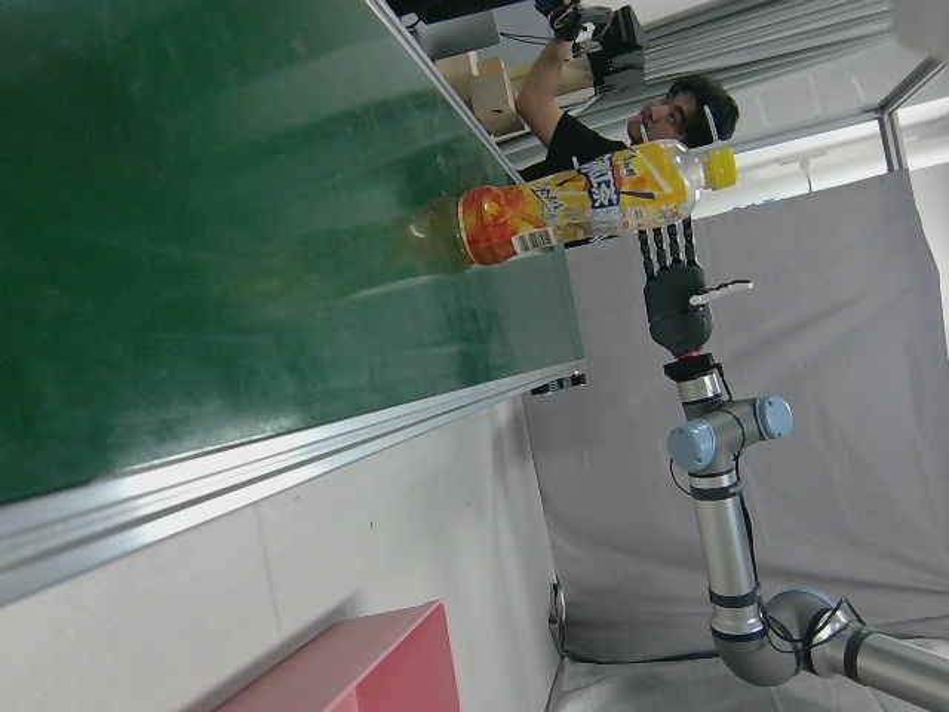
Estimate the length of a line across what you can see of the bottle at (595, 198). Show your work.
Real size ≈ 6.2 cm
Edges: (586, 163), (605, 235)
Apparent size = √((605 - 586)² + (235 - 163)²) = 74 px
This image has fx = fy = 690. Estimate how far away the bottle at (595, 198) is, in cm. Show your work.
Distance = focal length × real size / apparent size = 690 × 6.2 / 74 = 57.8 cm
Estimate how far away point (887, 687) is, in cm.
104.0
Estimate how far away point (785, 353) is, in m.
1.504
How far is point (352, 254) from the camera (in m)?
0.319
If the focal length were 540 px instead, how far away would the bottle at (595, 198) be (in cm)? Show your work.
Distance = focal length × real size / apparent size = 540 × 6.2 / 74 = 45.2 cm
